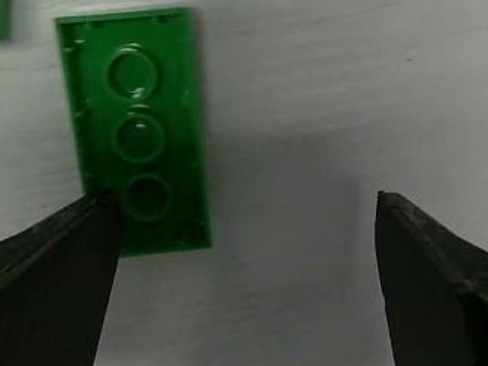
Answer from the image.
Q1. Looking at the image, how far left or right of the fingertips is the green brick at pixel <126, 61>?
[a] right 3.0 centimeters [b] left 3.0 centimeters
A1. b

Q2. From the tips of the fingers, how far forward along the approach axis is the green brick at pixel <126, 61>?
[a] 11.7 centimeters [b] 1.3 centimeters [c] 5.6 centimeters [d] 2.6 centimeters
A2. d

